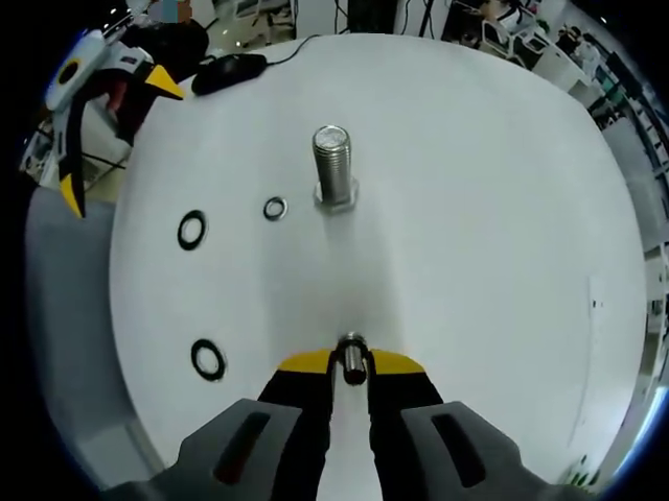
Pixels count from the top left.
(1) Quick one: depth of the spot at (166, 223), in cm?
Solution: 16.1cm
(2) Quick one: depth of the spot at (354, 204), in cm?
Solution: 16.0cm
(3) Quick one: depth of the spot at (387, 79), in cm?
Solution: 19.1cm
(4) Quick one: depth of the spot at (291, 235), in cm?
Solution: 15.6cm
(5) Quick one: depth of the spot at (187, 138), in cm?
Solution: 18.2cm
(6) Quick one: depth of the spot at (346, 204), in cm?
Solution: 15.3cm
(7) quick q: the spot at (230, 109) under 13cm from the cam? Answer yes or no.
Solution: no
